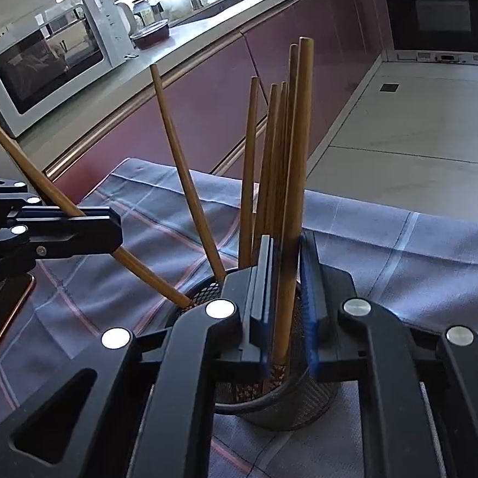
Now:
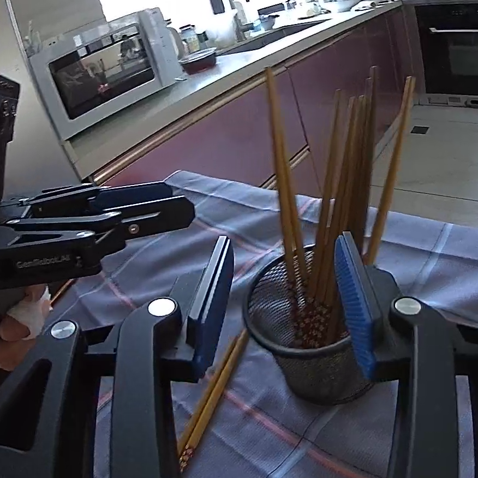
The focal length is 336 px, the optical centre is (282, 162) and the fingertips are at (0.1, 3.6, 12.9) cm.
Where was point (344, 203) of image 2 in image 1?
[269, 198]
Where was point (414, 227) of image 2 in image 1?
[374, 219]
